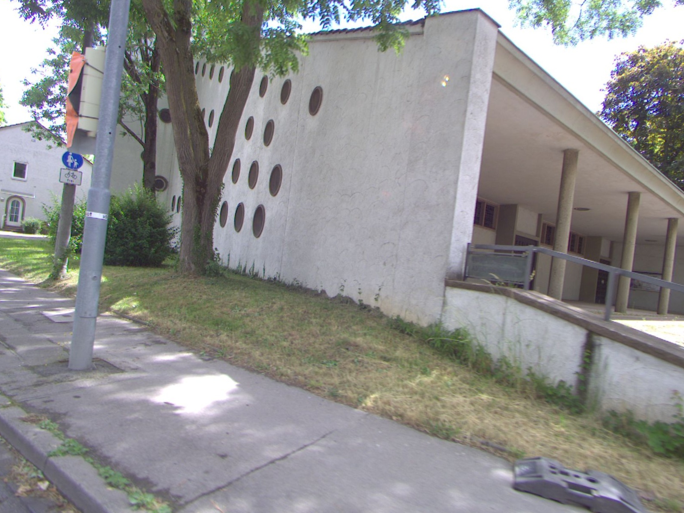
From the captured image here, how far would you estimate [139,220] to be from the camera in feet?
39.5

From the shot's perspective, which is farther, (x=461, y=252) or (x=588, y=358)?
(x=461, y=252)

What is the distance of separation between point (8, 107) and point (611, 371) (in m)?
62.2

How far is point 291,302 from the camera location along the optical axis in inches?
288

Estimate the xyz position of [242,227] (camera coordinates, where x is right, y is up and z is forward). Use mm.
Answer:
(-3348, 928, 14306)

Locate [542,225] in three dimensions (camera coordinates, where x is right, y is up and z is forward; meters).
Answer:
(8.68, 1.26, 18.12)

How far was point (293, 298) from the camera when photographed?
780cm

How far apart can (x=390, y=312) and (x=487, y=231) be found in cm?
1122

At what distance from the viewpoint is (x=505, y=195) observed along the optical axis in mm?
15389

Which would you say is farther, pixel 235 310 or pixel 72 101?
pixel 235 310

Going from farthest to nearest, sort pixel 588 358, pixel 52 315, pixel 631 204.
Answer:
pixel 631 204 → pixel 52 315 → pixel 588 358

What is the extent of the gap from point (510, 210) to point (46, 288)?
15454 millimetres

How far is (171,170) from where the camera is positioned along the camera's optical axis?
2808 cm

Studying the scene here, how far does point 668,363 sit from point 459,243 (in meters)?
2.82

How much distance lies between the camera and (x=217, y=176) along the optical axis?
938 centimetres

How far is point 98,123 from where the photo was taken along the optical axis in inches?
166

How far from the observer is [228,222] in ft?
51.8

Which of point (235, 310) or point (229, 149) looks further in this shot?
point (229, 149)

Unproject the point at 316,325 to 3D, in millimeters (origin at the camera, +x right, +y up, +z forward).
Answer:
(-363, -970, 6092)

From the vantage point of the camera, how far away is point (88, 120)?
4368 millimetres

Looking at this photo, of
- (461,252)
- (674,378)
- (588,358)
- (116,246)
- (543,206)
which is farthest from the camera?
(543,206)

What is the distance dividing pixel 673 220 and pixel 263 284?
1527cm

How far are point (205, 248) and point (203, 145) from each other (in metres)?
2.18
